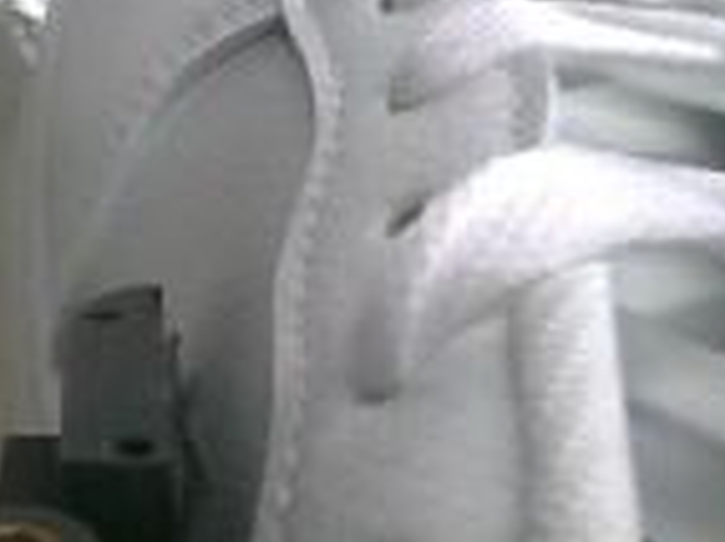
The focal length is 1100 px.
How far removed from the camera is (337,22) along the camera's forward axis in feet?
0.336

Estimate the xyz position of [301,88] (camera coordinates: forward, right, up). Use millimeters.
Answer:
(102, -6, 16)

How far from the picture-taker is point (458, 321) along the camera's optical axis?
0.077 m

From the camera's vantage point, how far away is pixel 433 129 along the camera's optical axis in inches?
3.56

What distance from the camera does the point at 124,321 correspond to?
0.322ft

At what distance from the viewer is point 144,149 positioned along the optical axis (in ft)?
0.400

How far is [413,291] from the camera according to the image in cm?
7.7

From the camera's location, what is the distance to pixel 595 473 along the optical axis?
6.9 cm

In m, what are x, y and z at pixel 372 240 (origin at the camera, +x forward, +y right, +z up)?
(0.085, 0.000, 0.002)

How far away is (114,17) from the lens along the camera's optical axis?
13.4cm

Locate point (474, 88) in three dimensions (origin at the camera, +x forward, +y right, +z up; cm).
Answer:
(9.2, 0.8, 1.4)

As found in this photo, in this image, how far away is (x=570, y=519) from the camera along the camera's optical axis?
0.066 metres

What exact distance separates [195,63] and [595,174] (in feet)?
0.158
